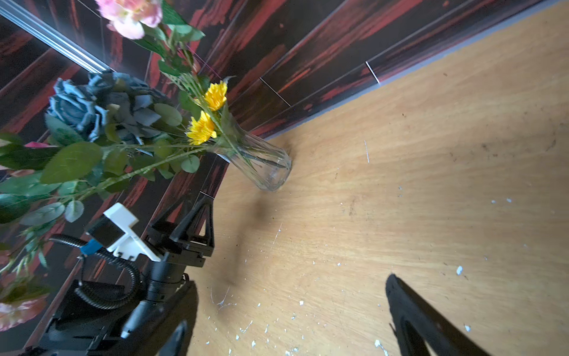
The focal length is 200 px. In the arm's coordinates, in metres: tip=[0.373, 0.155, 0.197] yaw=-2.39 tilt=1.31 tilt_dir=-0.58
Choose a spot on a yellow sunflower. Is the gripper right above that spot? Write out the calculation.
Yellow sunflower: pixel (202, 129)
Spot straight below the gripper: (420, 336)
Offset right in the image ≈ -0.202 m
Offset up in the image ≈ 0.295 m
Image right, in the arm's axes = (cos(yaw), sin(yaw)) = (cos(-2.39), sin(-2.39)) = (-0.731, -0.683)
Image up, in the arm's axes = (-sin(yaw), cos(yaw)) = (0.683, -0.731)
Move = offset right × image right + offset up × image up = -0.202 × (-0.731, -0.683) + 0.295 × (0.683, -0.731) = (0.349, -0.078) m
New position = tip + move = (0.373, 0.155) + (0.349, -0.078) = (0.722, 0.077) m
Length of the move = √(0.349² + (-0.078)²) = 0.358 m
Lined up (within 0.02 m)? 0.358 ≥ 0.02, so no
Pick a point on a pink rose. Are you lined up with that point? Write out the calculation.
Pink rose: pixel (127, 12)
Spot straight below the gripper: (420, 336)
Offset right in the image ≈ -0.096 m
Offset up in the image ≈ 0.251 m
Image right, in the arm's axes = (cos(yaw), sin(yaw)) = (cos(-2.39), sin(-2.39)) = (-0.731, -0.683)
Image up, in the arm's axes = (-sin(yaw), cos(yaw)) = (0.683, -0.731)
Move = offset right × image right + offset up × image up = -0.096 × (-0.731, -0.683) + 0.251 × (0.683, -0.731) = (0.242, -0.118) m
New position = tip + move = (0.373, 0.155) + (0.242, -0.118) = (0.615, 0.037) m
Length of the move = √(0.242² + (-0.118)²) = 0.269 m
Lined up (within 0.02 m)? 0.269 ≥ 0.02, so no
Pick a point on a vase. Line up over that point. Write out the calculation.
Vase: pixel (263, 161)
Spot straight below the gripper: (420, 336)
Offset right in the image ≈ -0.180 m
Offset up in the image ≈ 0.305 m
Image right, in the arm's axes = (cos(yaw), sin(yaw)) = (cos(-2.39), sin(-2.39)) = (-0.731, -0.683)
Image up, in the arm's axes = (-sin(yaw), cos(yaw)) = (0.683, -0.731)
Move = offset right × image right + offset up × image up = -0.180 × (-0.731, -0.683) + 0.305 × (0.683, -0.731) = (0.340, -0.100) m
New position = tip + move = (0.373, 0.155) + (0.340, -0.100) = (0.713, 0.055) m
Length of the move = √(0.340² + (-0.100)²) = 0.354 m
Already lined up (within 0.02 m)? 0.354 ≥ 0.02, so no
